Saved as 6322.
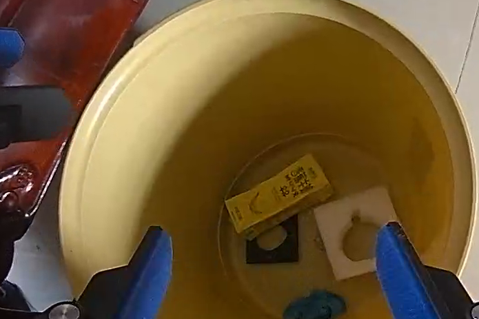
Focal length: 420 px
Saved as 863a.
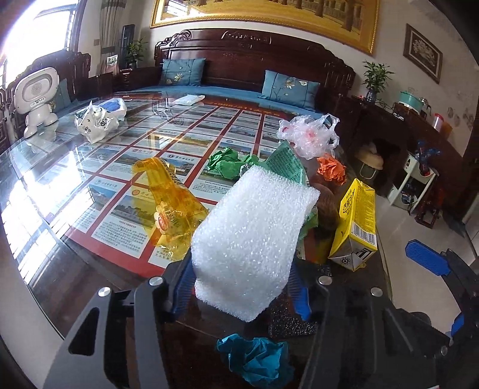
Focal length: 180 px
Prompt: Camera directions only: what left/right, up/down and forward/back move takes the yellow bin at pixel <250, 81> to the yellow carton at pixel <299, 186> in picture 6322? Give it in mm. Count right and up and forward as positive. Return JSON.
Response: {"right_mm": 52, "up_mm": -110, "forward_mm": 75}

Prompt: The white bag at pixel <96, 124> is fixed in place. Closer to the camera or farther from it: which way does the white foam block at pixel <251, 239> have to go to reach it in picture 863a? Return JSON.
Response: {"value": "farther"}

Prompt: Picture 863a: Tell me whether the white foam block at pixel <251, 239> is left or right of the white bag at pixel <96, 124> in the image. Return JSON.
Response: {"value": "right"}

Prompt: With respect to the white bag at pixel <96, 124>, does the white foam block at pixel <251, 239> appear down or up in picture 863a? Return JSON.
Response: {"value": "down"}

